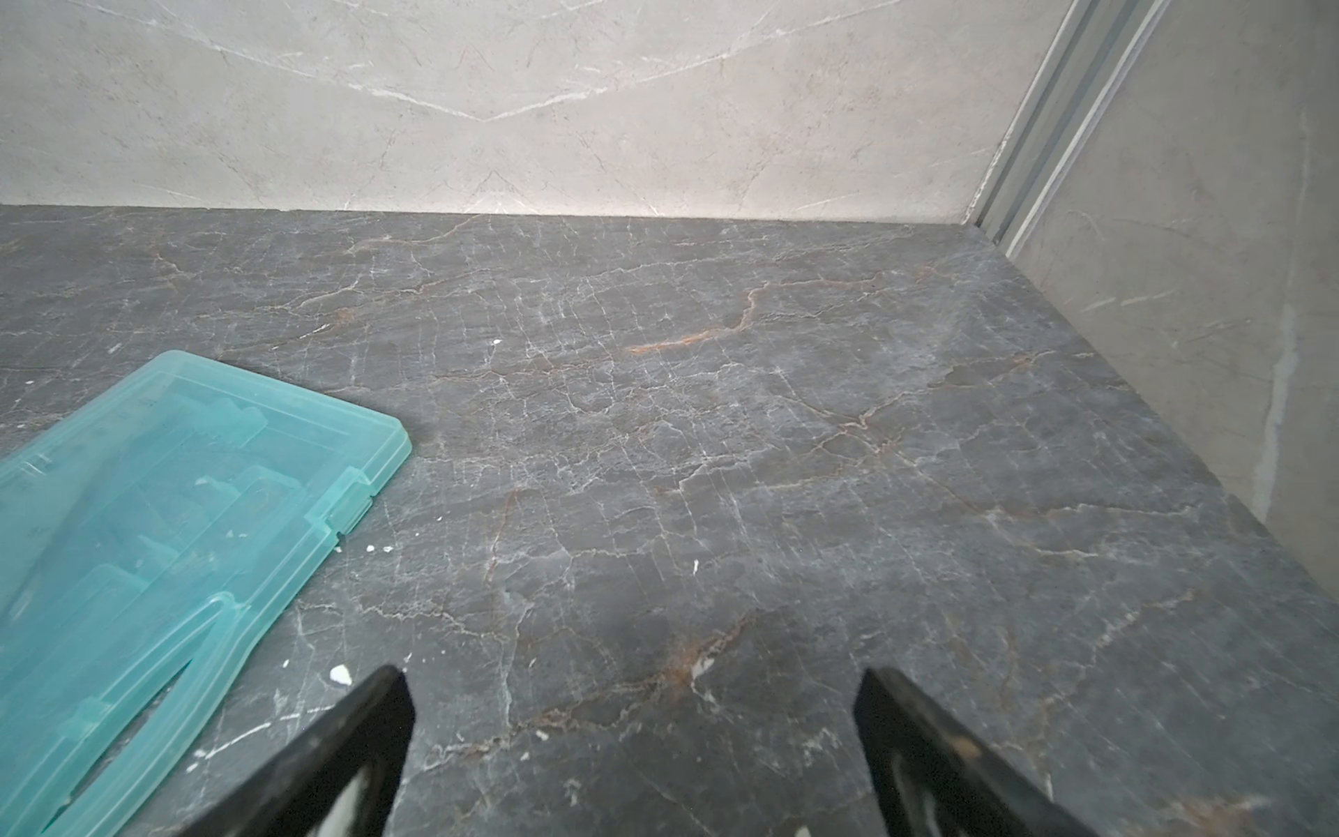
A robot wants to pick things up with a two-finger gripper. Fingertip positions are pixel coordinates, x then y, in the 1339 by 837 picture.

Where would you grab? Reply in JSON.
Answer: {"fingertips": [[332, 444], [377, 401]]}

